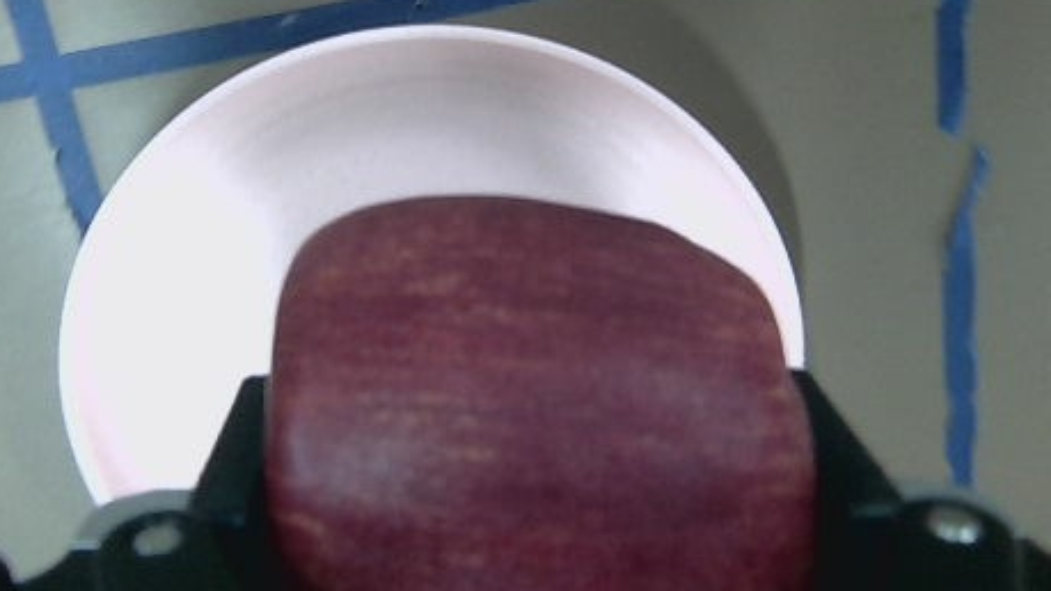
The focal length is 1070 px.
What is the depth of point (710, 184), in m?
0.273
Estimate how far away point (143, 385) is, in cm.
29.8
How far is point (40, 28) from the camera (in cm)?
28.0
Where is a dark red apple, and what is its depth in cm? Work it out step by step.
Location: (543, 466)
Edges: (266, 458), (811, 458)
Size in the image = 811 - 266 = 545 px
Real size ~ 6.4 cm
Distance from the camera = focal length * real size / size in the image = 1070 * 6.4 / 545 = 12.6 cm
